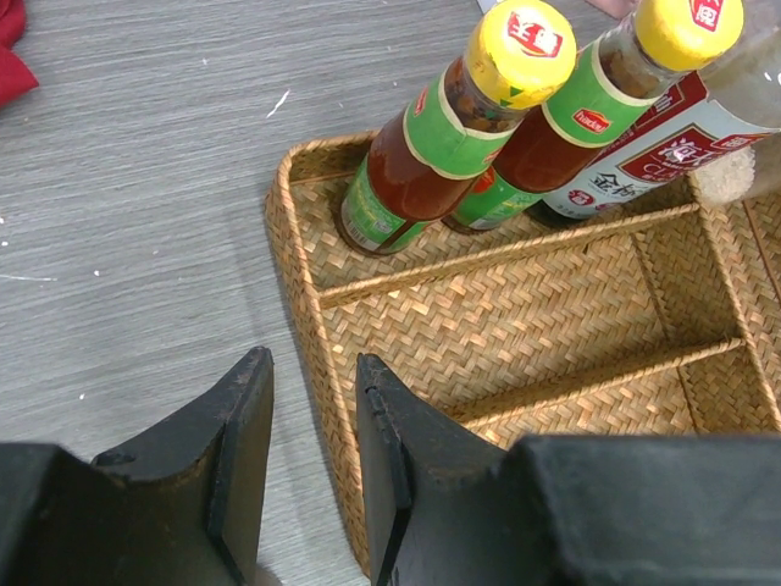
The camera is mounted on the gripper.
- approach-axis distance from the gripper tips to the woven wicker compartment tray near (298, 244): 113 mm
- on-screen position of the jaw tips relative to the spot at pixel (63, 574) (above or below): Above
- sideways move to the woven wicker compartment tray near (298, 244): Left: 9 mm
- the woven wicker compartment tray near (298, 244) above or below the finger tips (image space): Above
